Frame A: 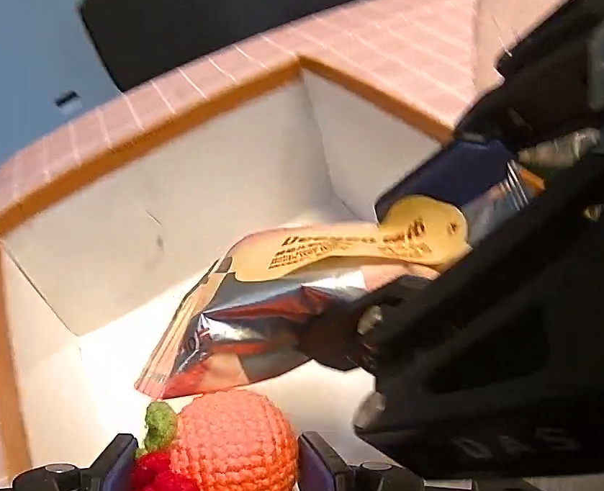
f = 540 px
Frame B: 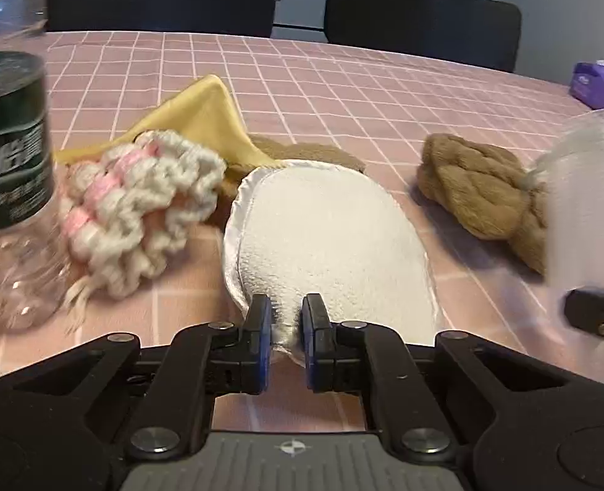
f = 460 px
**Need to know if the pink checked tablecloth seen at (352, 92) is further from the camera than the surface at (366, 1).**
no

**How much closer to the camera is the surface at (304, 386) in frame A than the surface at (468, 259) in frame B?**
1.7 inches

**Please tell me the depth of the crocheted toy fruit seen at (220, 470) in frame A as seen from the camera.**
4.7 inches

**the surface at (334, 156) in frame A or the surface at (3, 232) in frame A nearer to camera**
the surface at (3, 232) in frame A

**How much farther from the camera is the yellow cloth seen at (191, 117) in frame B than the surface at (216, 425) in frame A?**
5.3 inches

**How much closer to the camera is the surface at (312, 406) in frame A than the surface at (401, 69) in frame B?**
15.2 inches

